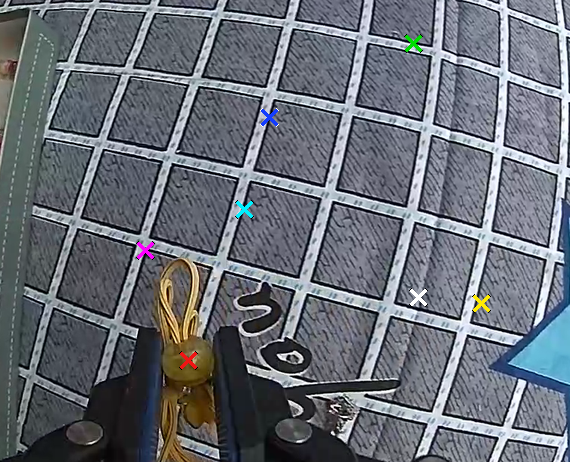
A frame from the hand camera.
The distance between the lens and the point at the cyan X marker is 217 millimeters.
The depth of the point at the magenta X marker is 217 millimeters.
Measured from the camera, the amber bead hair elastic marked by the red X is 110 millimeters away.
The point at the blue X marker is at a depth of 224 millimeters.
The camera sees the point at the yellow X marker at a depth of 205 millimeters.
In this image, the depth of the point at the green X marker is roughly 225 millimeters.
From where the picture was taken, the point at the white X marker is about 207 millimeters away.
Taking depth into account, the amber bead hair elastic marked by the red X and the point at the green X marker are 197 millimeters apart.
